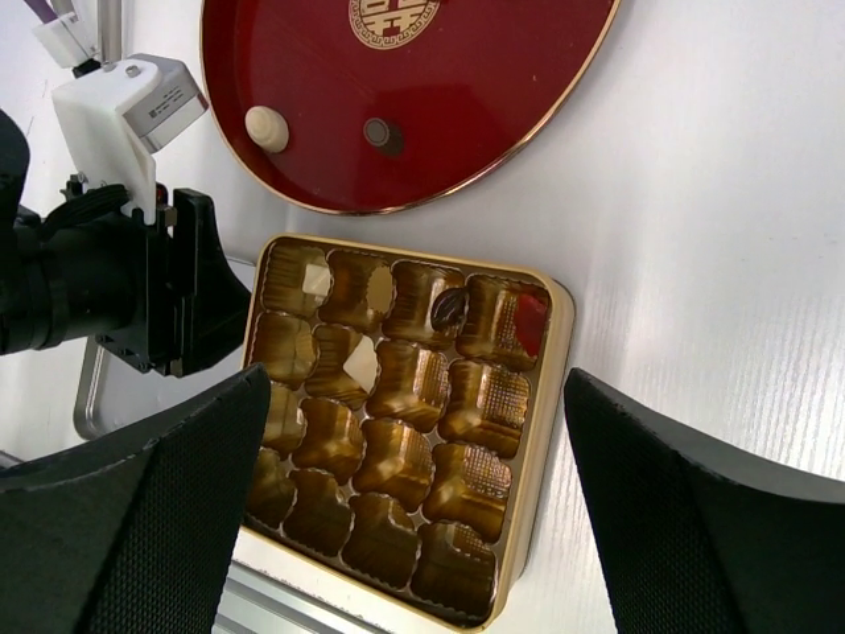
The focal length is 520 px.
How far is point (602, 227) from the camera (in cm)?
28.2
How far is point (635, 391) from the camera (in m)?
0.273
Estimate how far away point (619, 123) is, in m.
0.280
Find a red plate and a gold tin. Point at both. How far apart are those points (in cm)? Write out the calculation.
Red plate: at (465, 78), depth ≈ 31.4 cm
Gold tin: at (400, 482), depth ≈ 29.4 cm
Offset across the image ≈ 24.3 cm
Depth offset = 31.4 - 29.4 = 2.0 cm
Straight-line distance = √(offset across the image² + depth offset²) = √(24.3² + 2.0²) = 24.4 cm
